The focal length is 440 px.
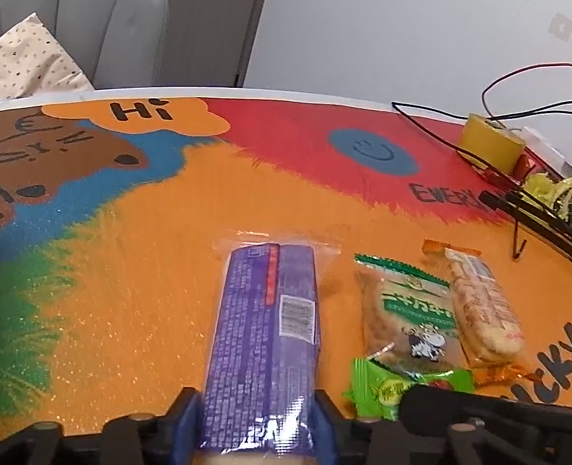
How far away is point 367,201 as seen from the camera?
0.337m

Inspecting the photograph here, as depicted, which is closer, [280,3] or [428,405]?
[428,405]

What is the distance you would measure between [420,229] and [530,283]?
108 mm

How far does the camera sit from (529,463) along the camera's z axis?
71 millimetres

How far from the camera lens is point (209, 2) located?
5.563ft

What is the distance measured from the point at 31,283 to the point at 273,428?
0.140 m

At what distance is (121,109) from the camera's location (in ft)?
1.188

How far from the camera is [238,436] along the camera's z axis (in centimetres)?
12.8

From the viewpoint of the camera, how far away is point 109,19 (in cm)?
78.6

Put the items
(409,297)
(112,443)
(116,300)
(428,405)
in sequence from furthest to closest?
(409,297) > (116,300) > (428,405) > (112,443)

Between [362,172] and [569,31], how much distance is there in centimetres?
72.5

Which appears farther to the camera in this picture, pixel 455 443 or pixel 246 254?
pixel 246 254

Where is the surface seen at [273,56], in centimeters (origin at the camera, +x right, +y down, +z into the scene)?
(-4.2, -74.9, 174.4)

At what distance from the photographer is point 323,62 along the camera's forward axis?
1.456 meters

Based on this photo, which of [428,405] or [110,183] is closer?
[428,405]

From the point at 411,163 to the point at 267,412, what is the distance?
34.9cm

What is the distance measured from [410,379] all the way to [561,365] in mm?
157

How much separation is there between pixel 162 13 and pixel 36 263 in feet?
2.414

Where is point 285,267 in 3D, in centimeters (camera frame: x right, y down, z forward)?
(0.0, 1.5, 19.2)

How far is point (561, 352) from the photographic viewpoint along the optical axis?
0.851 feet

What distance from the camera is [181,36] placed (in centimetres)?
174.8

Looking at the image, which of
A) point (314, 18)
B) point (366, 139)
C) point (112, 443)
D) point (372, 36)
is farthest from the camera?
point (314, 18)

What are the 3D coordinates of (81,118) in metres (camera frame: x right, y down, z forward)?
(-0.171, -0.102, 0.334)
